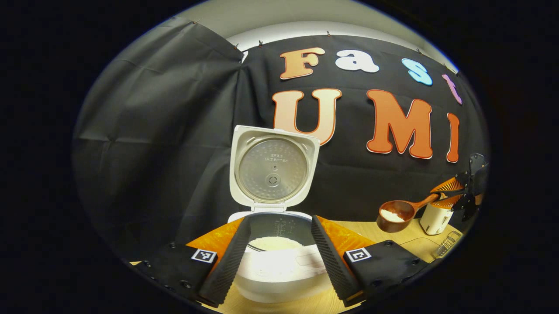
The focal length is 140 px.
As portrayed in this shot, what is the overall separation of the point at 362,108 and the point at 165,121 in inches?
32.67

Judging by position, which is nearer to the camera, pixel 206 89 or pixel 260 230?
pixel 260 230

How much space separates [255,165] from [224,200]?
18.36 inches

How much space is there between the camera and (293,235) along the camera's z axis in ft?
1.204

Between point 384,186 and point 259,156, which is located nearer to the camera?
point 259,156

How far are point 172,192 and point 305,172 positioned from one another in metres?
0.570

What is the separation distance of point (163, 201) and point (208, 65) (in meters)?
0.872

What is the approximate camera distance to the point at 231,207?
71.8cm

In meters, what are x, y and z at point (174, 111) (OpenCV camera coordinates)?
(-0.455, -0.237, 0.458)

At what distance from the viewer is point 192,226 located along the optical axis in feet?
1.731

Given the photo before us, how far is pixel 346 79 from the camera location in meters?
0.500

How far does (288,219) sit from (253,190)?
0.461ft

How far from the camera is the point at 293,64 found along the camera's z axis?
0.631 metres

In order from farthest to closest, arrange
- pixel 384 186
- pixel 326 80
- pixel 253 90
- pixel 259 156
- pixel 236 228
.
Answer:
1. pixel 253 90
2. pixel 326 80
3. pixel 384 186
4. pixel 259 156
5. pixel 236 228

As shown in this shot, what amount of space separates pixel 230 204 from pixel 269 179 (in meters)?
0.472

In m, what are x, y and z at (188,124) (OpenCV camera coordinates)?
(-0.420, -0.187, 0.541)

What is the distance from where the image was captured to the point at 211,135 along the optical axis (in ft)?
2.158

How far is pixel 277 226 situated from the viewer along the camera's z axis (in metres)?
0.381

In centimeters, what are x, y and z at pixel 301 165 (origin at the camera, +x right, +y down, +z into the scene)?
(6.9, 1.9, 39.8)

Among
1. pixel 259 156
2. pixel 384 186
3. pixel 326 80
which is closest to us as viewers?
pixel 259 156

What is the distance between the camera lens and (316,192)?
59.2cm

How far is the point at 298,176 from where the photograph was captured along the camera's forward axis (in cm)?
40.8

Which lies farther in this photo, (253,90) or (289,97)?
(253,90)
